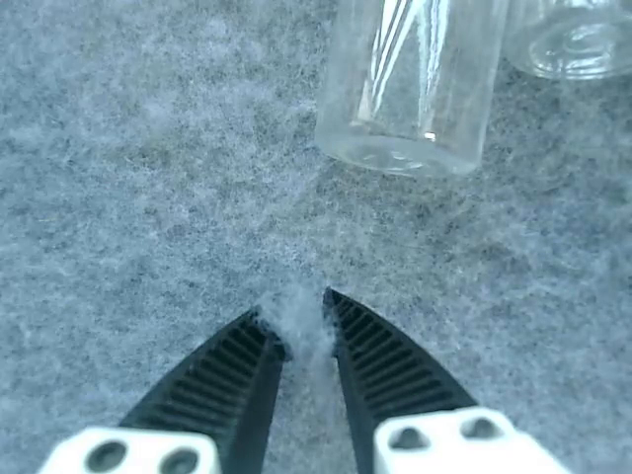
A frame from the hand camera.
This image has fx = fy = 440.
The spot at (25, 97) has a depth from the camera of 14.3cm.
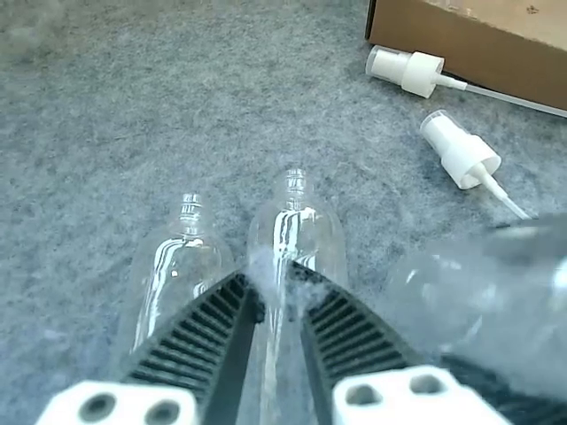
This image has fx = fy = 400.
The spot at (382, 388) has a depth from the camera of 7.7cm.
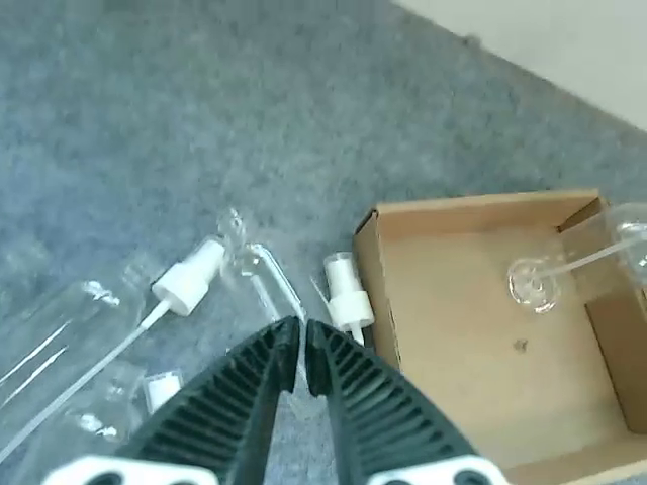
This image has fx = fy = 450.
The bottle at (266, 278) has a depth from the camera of 26.0cm.
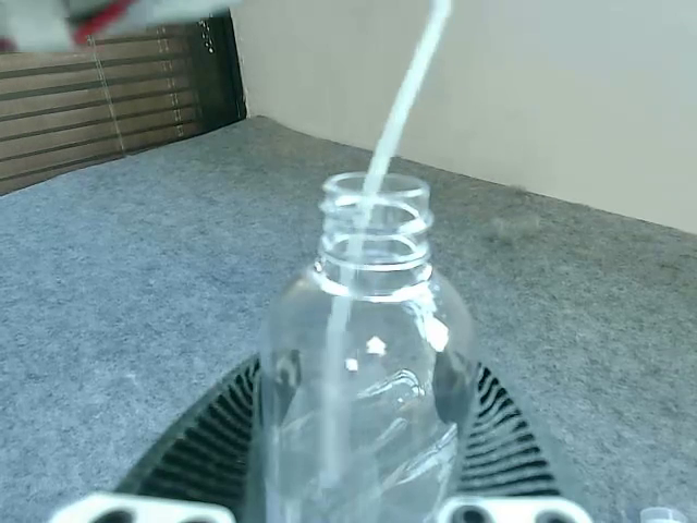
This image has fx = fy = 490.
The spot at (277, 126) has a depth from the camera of 72.6cm.
